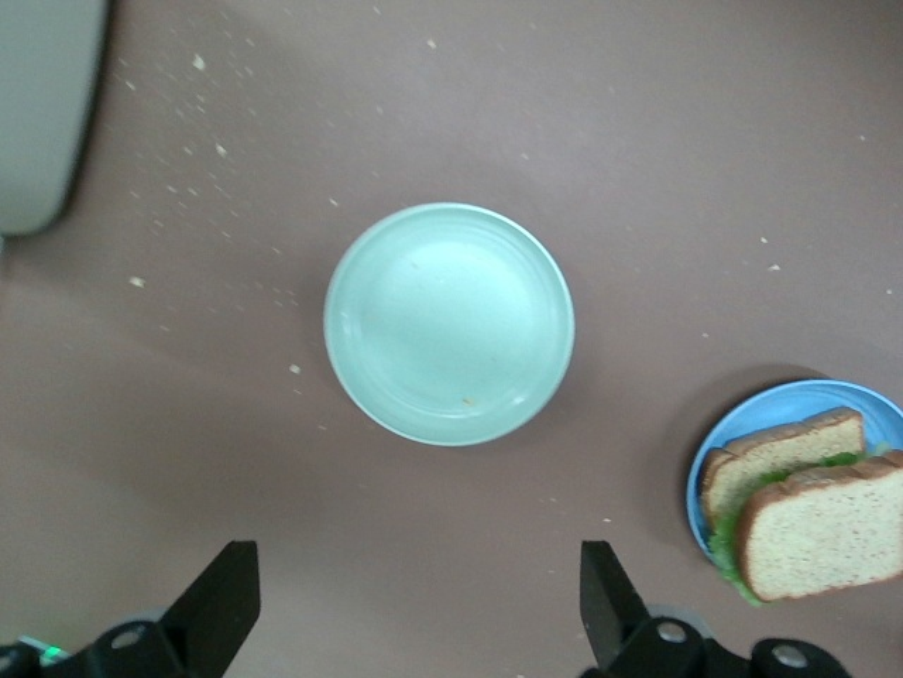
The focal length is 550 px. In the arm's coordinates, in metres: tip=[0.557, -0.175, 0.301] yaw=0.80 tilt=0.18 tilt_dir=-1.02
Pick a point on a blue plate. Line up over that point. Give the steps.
Blue plate: at (449, 314)
Going straight down, the gripper lands at: (460, 324)
Gap right in the picture ≈ -0.009 m
Gap up in the picture ≈ 0.008 m
Picture right, in the arm's axes = (cos(yaw), sin(yaw)) = (cos(0.80), sin(0.80)) = (0.697, 0.717)
Picture up, in the arm's axes = (-sin(yaw), cos(yaw)) = (-0.717, 0.697)
Move = gap right × picture right + gap up × picture up = -0.009 × (0.697, 0.717) + 0.008 × (-0.717, 0.697) = (-0.012, -0.001) m
New position = tip + move = (0.557, -0.175) + (-0.012, -0.001) = (0.545, -0.176) m
Length of the move = √((-0.012)² + (-0.001)²) = 0.012 m
Lined up to begin with (within 0.02 m)? 0.012 < 0.02, so yes
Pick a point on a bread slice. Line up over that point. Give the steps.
Bread slice: at (820, 530)
Going straight down, the gripper lands at: (460, 324)
Gap right in the picture ≈ 0.280 m
Gap up in the picture ≈ -0.152 m
Picture right, in the arm's axes = (cos(yaw), sin(yaw)) = (cos(0.80), sin(0.80)) = (0.697, 0.717)
Picture up, in the arm's axes = (-sin(yaw), cos(yaw)) = (-0.717, 0.697)
Move = gap right × picture right + gap up × picture up = 0.280 × (0.697, 0.717) + (-0.152) × (-0.717, 0.697) = (0.304, 0.095) m
New position = tip + move = (0.557, -0.175) + (0.304, 0.095) = (0.861, -0.080) m
Length of the move = √(0.304² + 0.095²) = 0.318 m
Lined up to begin with (within 0.02 m)? 0.318 ≥ 0.02, so no
